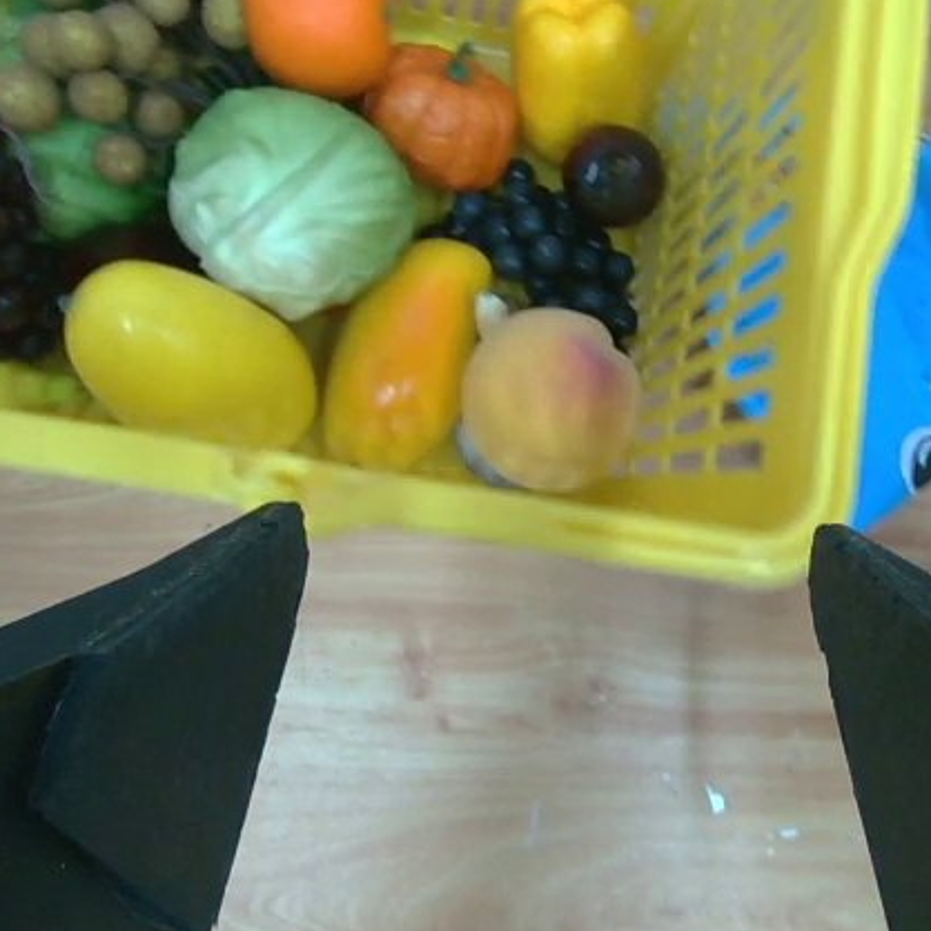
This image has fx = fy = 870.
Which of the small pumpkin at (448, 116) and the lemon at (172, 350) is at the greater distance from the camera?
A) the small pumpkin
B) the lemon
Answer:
A)
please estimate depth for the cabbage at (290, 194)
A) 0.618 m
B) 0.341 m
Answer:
B)
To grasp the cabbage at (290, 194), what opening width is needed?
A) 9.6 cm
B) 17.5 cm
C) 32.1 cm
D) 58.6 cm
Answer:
A)
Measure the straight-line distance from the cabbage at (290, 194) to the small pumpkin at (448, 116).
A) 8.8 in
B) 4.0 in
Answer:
B)
